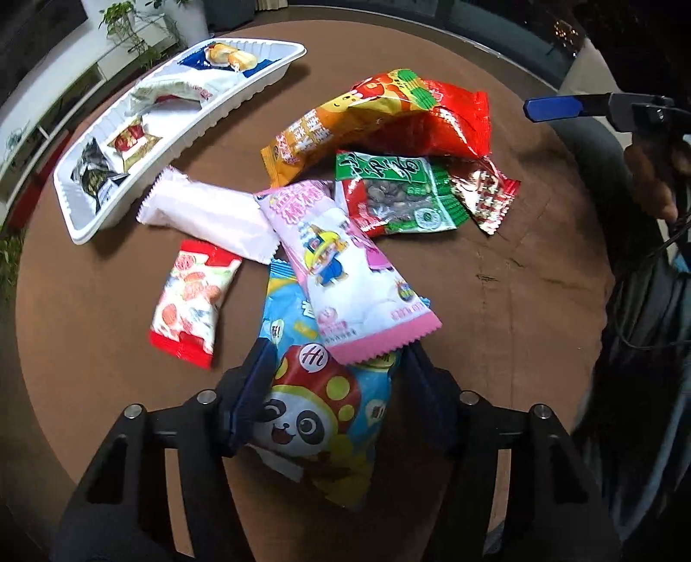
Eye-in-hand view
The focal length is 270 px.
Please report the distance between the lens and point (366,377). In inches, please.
4.2
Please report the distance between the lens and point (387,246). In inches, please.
6.7
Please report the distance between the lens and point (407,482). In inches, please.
4.6
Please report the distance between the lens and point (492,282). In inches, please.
6.4
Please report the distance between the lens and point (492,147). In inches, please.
8.0
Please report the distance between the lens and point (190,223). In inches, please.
6.4
